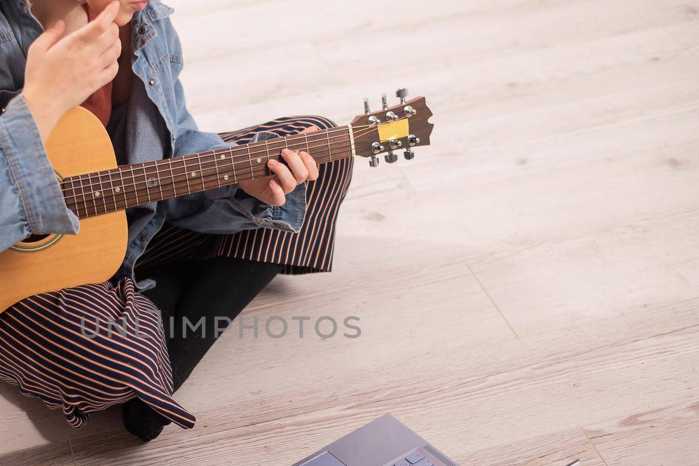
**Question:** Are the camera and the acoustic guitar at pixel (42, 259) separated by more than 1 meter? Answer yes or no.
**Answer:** Yes.

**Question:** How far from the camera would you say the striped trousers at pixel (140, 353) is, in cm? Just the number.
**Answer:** 198.3

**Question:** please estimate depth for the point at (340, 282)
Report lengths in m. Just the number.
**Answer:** 2.399

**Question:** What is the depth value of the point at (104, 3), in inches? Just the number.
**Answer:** 73.7

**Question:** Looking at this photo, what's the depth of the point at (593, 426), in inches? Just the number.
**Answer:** 84.1

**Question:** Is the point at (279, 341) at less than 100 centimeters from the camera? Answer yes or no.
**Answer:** No.

